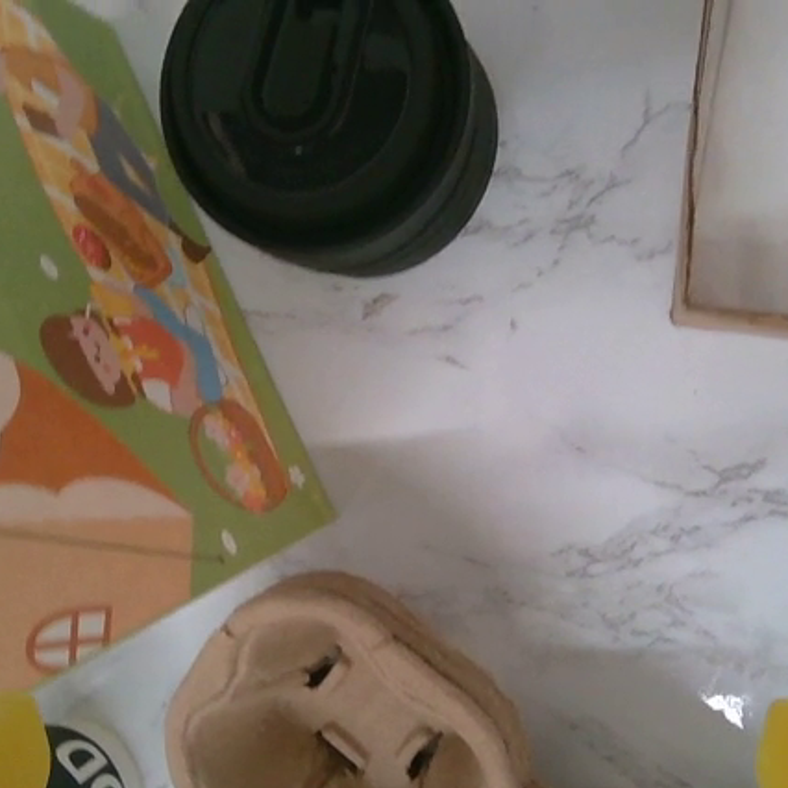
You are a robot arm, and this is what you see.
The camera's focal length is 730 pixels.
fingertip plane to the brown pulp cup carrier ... 12.1 cm
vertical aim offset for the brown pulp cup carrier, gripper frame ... down by 13.5 cm
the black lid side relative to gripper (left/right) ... left
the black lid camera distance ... 18.9 cm
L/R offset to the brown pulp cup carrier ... left by 2.0 cm
